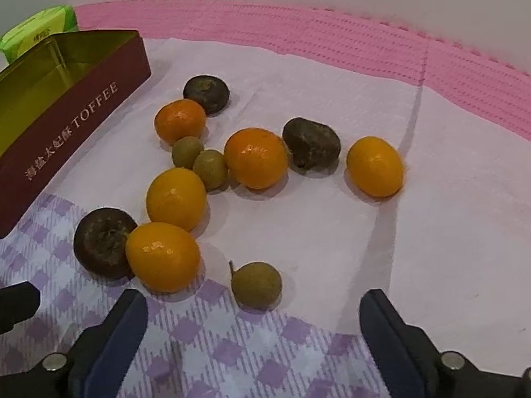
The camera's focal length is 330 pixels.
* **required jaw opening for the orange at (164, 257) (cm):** 4.0
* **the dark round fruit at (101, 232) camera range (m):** 0.174
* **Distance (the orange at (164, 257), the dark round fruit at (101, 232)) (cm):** 4.6
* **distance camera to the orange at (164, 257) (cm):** 16.0
